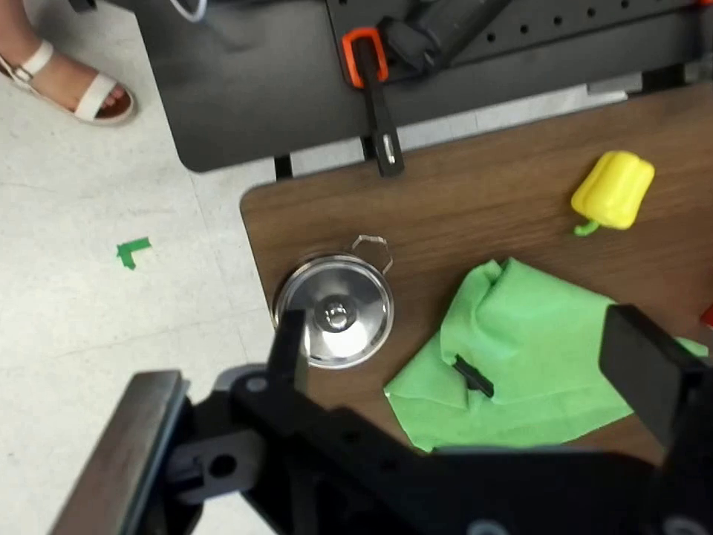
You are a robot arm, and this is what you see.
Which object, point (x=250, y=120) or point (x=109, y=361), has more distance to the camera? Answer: point (x=109, y=361)
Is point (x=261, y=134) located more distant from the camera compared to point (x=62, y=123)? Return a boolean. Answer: false
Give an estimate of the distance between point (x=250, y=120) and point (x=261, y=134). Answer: about 0.6 inches
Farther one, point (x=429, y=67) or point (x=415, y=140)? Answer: point (x=415, y=140)
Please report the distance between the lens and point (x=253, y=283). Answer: about 49.9 inches
